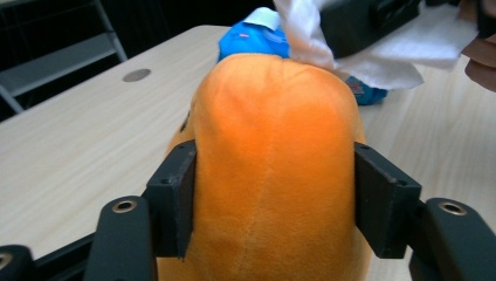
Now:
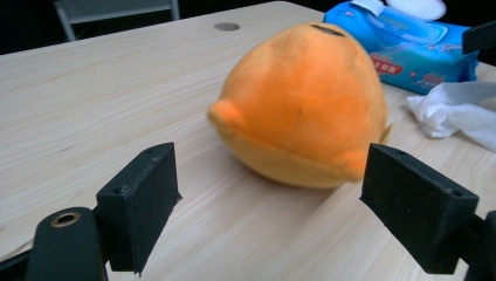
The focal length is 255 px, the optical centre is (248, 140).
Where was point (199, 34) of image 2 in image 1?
[104, 94]
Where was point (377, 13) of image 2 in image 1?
[274, 27]
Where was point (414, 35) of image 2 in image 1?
hidden
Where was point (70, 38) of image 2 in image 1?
[18, 110]
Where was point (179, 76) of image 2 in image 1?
[71, 160]
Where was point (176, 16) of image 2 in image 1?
[123, 58]
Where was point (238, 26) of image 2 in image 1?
[148, 71]
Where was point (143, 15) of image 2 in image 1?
[89, 66]
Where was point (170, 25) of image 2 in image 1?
[73, 91]
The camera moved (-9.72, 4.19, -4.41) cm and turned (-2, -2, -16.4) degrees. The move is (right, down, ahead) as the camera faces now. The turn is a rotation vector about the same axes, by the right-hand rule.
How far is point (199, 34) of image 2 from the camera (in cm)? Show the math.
In image 1: (104, 94)
Lens distortion: small
With the camera's turn undone = (104, 94) rotated by (2, 2, 16.4) degrees = (134, 48)
Disparity in x = 134 - 199 = -65 px
Pixels from centre = 134 - 248 = -114 px
Depth = (focal length * move right - pixels from centre * move ahead) / disparity = (255 * (-9.72) - (-114) * (-4.41)) / (-65) = (-2478.6 - 502.74) / (-65) = -2981.34 / (-65) = 45.9 cm
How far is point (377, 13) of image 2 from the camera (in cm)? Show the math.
In image 1: (274, 27)
Lens distortion: small
With the camera's turn undone = (274, 27) rotated by (2, 2, 16.4) degrees = (316, 29)
Disparity in x = 316 - 377 = -61 px
Pixels from centre = 316 - 248 = 68 px
Depth = (focal length * move right - pixels from centre * move ahead) / disparity = (255 * (-9.72) - 68 * (-4.41)) / (-61) = (-2478.6 - (-299.88)) / (-61) = -2178.72 / (-61) = 35.7 cm
